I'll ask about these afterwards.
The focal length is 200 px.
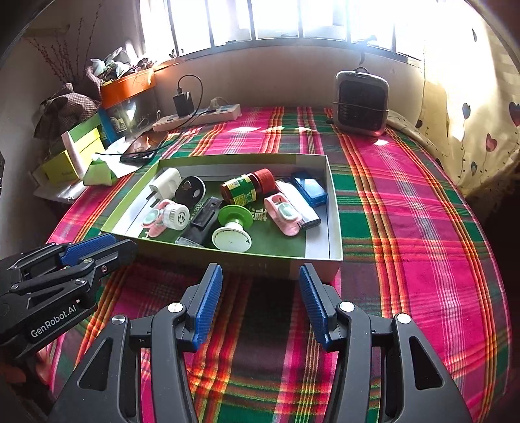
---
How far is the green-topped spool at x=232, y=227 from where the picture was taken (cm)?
I'd say 16.7 cm.
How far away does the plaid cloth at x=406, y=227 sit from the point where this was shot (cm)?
About 18.2 cm.
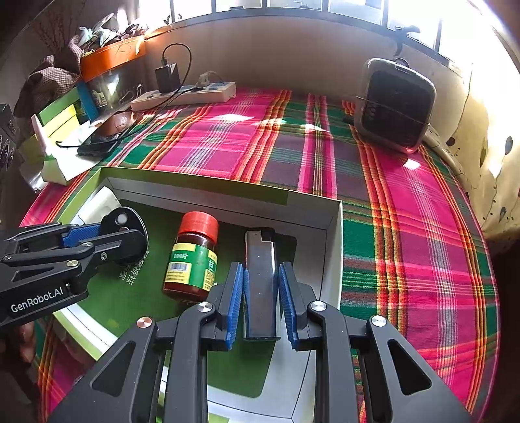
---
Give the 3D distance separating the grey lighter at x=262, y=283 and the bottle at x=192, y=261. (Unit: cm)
4.3 cm or so.
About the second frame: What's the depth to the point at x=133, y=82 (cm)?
Roughly 43.0 cm.
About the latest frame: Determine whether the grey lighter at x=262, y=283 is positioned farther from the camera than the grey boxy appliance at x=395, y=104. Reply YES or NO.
NO
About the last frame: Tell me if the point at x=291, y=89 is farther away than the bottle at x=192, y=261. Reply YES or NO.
YES
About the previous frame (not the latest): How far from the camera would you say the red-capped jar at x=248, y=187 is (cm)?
Looks like 20.8 cm.
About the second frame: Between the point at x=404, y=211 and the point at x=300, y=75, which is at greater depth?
The point at x=300, y=75 is farther.
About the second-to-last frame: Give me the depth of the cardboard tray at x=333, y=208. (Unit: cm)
It's about 17.6 cm away.
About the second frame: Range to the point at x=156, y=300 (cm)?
That's 12.0 cm.
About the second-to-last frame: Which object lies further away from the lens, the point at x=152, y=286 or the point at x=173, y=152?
The point at x=173, y=152 is further away.
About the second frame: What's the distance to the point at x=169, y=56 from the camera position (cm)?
40.1 cm, roughly.
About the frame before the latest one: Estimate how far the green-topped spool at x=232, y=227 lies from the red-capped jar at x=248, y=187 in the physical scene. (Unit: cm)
I'd say 5.9 cm.
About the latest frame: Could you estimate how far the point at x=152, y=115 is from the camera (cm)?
The point at x=152, y=115 sits about 33.2 cm away.
